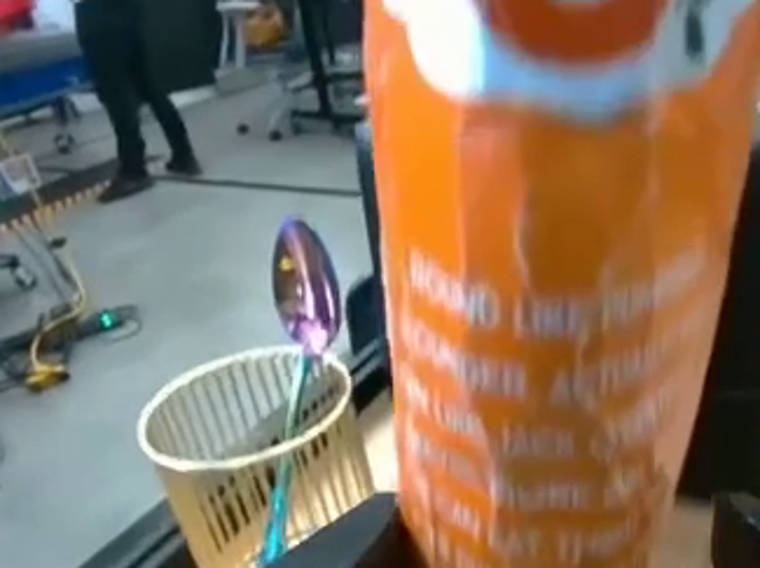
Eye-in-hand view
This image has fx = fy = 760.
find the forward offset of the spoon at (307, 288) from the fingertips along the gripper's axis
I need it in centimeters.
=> Roughly 19.6 cm
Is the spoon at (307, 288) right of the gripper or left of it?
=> Left
